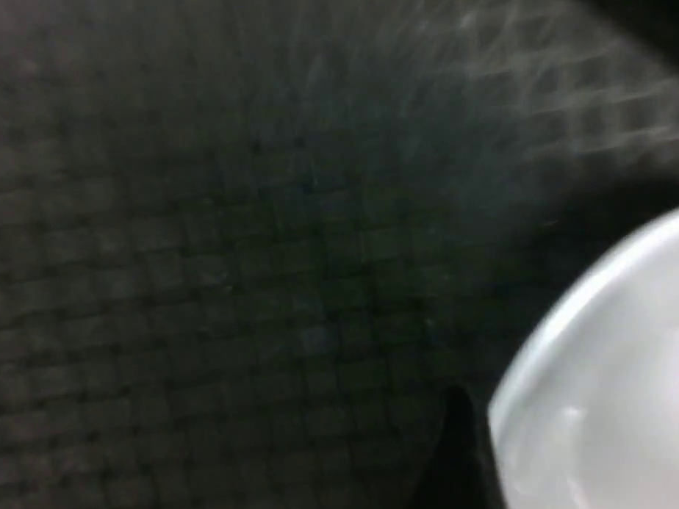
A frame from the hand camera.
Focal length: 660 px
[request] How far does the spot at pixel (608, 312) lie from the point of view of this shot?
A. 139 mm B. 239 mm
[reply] A
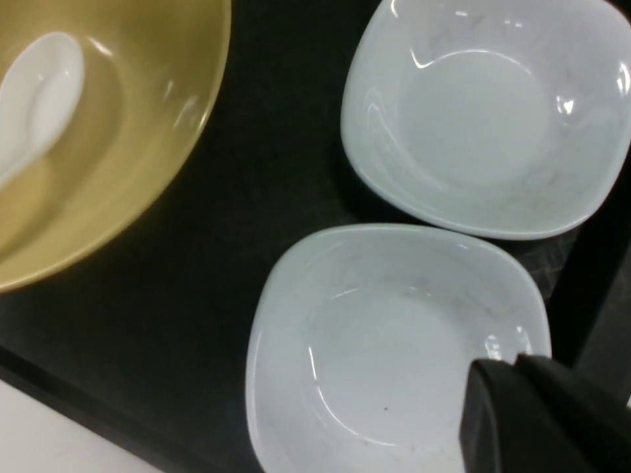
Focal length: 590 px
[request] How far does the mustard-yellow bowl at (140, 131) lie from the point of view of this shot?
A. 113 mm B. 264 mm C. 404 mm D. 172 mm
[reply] B
